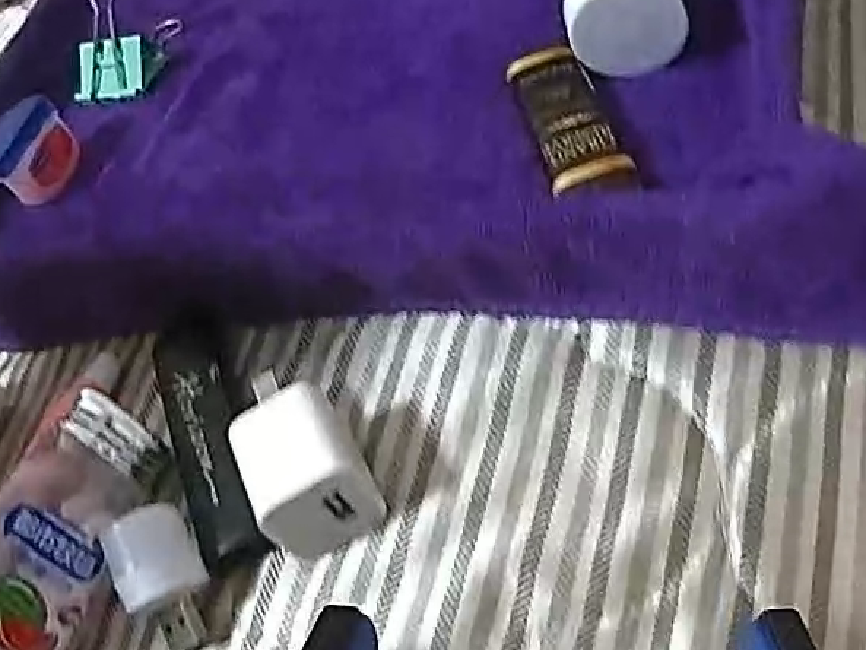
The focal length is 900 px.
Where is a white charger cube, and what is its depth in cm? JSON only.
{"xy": [310, 488], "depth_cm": 19.0}
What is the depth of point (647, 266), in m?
0.199
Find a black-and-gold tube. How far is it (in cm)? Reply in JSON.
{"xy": [576, 126], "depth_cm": 24.3}
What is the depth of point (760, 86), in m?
0.212
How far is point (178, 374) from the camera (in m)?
0.234
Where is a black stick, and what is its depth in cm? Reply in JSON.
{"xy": [200, 444], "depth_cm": 22.0}
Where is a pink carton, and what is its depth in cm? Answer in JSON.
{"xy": [25, 576], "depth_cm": 19.1}
